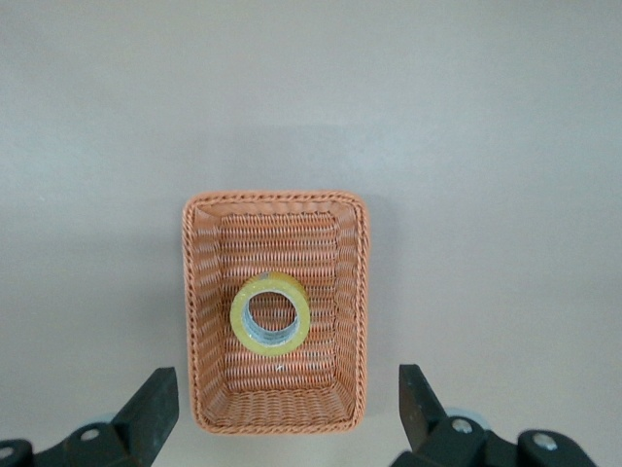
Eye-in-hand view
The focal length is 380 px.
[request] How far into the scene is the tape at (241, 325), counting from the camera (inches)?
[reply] 20.0in
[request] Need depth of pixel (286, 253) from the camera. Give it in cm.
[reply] 54.9cm
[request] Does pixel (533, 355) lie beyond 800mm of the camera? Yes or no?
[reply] no
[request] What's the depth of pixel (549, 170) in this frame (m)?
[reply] 0.541m
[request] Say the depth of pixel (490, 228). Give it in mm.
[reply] 551mm
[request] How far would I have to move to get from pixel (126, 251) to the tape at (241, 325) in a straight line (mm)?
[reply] 207mm
